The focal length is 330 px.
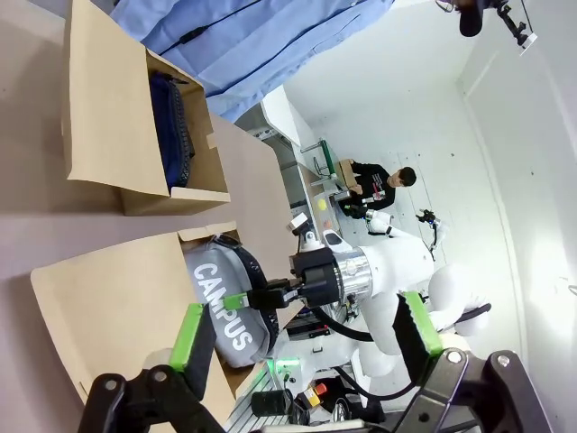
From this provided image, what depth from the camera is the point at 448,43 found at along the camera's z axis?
247.0 cm

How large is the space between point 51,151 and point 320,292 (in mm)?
424

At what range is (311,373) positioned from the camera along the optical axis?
1027mm

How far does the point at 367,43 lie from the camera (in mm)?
2389

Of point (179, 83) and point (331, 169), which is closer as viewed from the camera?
point (179, 83)

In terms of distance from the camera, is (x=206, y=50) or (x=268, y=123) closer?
(x=206, y=50)

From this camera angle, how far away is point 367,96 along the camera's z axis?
322.9 cm

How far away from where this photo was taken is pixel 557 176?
200.6cm

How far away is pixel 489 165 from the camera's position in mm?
3061

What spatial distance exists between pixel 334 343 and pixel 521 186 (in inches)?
108.39

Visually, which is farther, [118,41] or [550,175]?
[550,175]

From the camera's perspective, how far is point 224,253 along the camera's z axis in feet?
1.63

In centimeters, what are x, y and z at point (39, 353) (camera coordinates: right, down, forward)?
(-24.8, 13.1, 23.8)

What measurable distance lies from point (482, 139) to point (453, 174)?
1.854 ft

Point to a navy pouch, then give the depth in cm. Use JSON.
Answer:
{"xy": [172, 122], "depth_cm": 45.3}

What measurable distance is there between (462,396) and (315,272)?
0.41 m

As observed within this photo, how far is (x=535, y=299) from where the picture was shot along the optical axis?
2.67 metres

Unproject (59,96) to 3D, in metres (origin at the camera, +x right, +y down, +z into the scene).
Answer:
(-0.304, -0.166, 0.337)
